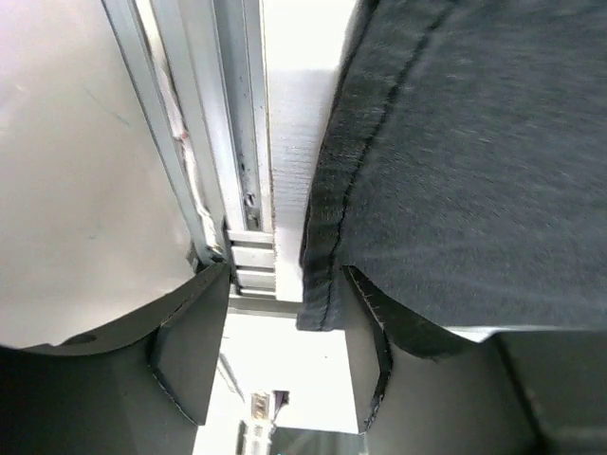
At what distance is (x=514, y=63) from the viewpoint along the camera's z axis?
0.093m

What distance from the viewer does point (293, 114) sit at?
0.378ft

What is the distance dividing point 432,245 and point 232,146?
0.092 metres

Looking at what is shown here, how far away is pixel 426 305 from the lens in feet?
0.614

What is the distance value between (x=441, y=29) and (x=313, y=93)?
3.7cm

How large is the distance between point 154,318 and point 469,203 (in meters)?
0.110

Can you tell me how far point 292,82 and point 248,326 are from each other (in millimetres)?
204

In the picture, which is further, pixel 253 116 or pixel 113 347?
pixel 253 116

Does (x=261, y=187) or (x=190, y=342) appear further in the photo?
(x=261, y=187)

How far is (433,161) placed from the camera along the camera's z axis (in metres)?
0.119

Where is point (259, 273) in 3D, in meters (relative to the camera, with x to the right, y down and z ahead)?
(-0.026, 0.028, 0.239)

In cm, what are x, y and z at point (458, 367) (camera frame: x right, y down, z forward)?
(1.9, 1.6, 4.3)

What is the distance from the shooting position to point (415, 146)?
0.114 m

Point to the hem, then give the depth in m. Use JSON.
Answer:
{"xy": [328, 256], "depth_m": 0.151}

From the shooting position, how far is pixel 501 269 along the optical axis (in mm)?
165

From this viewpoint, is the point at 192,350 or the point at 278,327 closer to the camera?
the point at 192,350

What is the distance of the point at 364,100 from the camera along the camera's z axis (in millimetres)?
102

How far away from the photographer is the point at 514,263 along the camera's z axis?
16.2 cm
